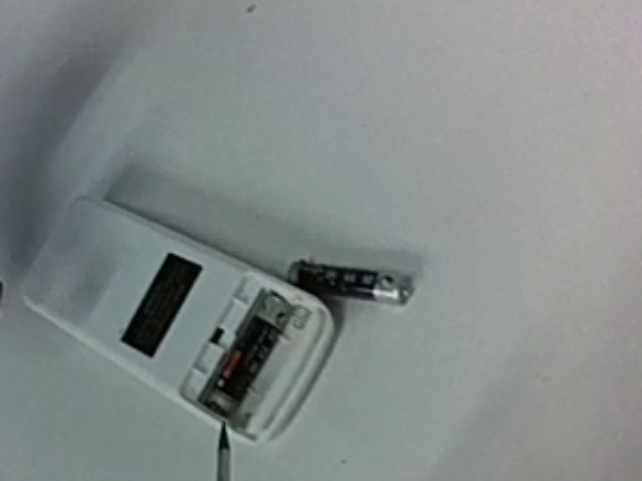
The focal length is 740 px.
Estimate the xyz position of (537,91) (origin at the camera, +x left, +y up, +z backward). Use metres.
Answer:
(-0.080, 0.056, -0.263)

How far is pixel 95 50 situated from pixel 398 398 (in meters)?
0.245

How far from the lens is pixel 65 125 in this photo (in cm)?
34.8

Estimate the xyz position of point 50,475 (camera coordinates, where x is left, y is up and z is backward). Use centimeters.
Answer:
(10.6, -9.2, -26.7)

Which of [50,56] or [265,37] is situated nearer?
[265,37]

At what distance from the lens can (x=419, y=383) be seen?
0.767 feet

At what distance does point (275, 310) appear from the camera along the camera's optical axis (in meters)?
0.247

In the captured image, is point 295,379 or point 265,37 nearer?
point 295,379

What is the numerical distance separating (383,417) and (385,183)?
0.281ft

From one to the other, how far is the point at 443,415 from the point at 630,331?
65 millimetres

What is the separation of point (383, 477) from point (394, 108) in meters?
0.138

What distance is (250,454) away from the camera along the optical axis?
24.3cm

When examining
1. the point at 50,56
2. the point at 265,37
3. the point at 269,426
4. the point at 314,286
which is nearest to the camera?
the point at 269,426

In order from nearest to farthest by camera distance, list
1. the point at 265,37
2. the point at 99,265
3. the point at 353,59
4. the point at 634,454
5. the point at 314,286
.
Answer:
the point at 634,454, the point at 314,286, the point at 99,265, the point at 353,59, the point at 265,37

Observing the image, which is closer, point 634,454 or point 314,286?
point 634,454

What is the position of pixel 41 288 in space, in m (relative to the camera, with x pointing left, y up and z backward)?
(0.114, -0.018, -0.287)

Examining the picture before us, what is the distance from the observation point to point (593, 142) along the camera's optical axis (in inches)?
9.72

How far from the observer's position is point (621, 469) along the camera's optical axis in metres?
0.200

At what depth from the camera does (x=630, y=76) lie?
25.3 centimetres

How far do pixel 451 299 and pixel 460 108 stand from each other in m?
0.075

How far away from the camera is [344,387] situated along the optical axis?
24.2 centimetres

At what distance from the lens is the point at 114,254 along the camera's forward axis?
27.8 cm

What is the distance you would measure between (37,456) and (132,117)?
0.159 metres
